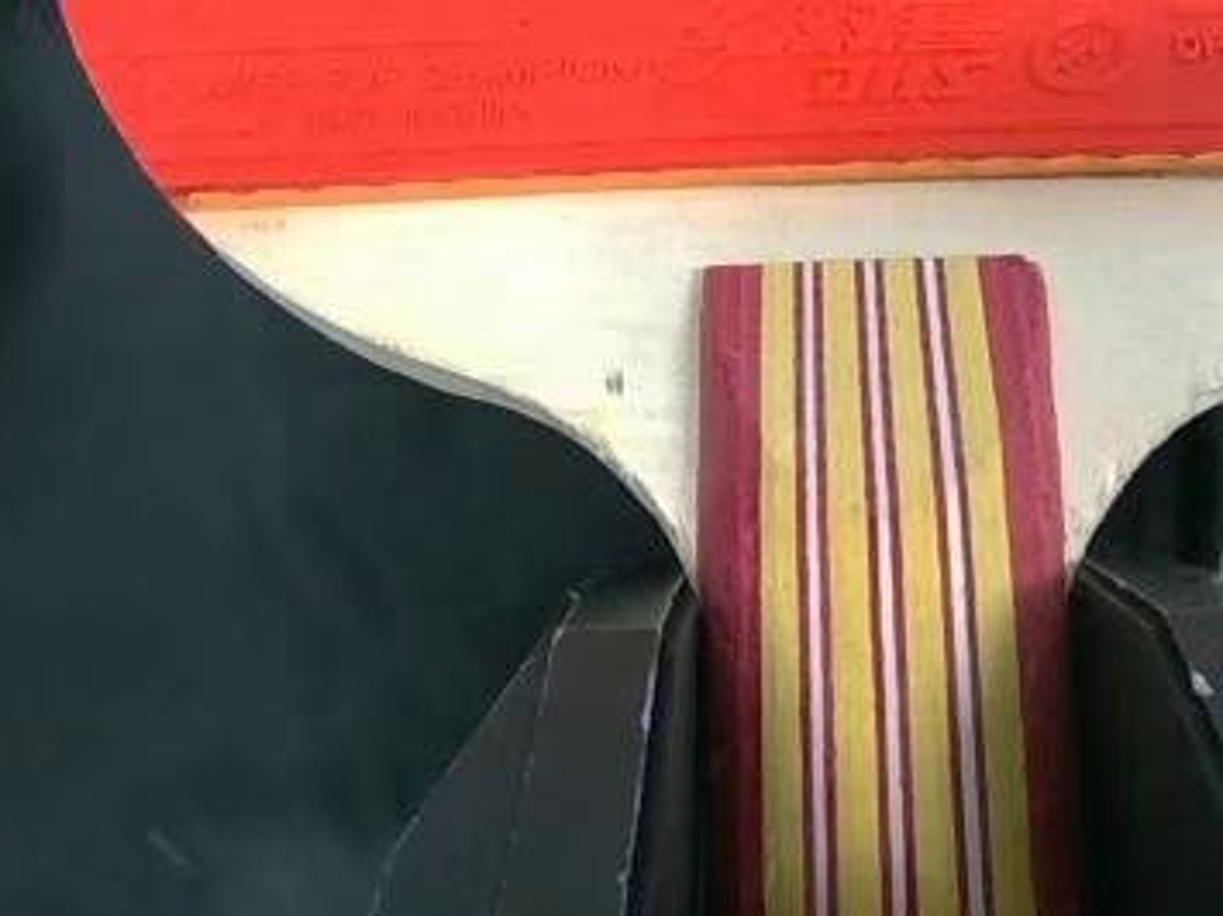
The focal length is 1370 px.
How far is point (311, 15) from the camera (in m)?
0.109
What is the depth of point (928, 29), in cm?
10.7
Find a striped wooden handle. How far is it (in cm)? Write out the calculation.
Pixel: (866, 652)
Opposite edges: (713, 779), (1067, 754)
Span in pixels = sqrt((1067 - 713)^2 + (779 - 754)^2) = 355 px
True span ≈ 2.2 cm
Depth = focal length * true span / span in pixels = 1370 * 2.2 / 355 = 8.5 cm
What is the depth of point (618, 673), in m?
0.075
